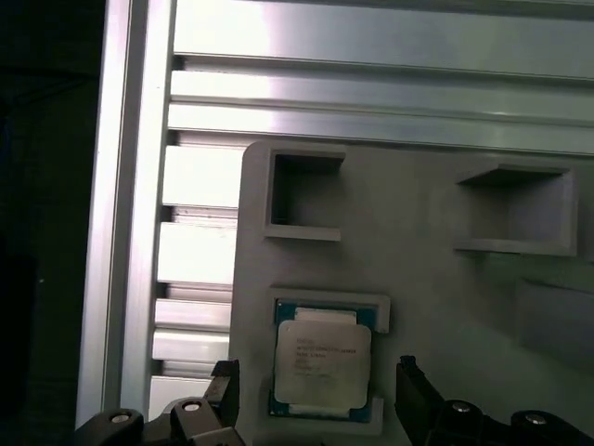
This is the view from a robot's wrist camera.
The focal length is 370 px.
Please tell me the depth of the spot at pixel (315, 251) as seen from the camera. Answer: 18.4 centimetres
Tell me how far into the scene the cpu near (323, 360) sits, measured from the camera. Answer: 16.8 centimetres
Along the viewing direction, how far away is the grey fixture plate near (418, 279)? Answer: 18.3 centimetres
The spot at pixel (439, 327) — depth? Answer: 18.2 centimetres
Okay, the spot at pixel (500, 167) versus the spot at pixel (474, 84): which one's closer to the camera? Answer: the spot at pixel (500, 167)
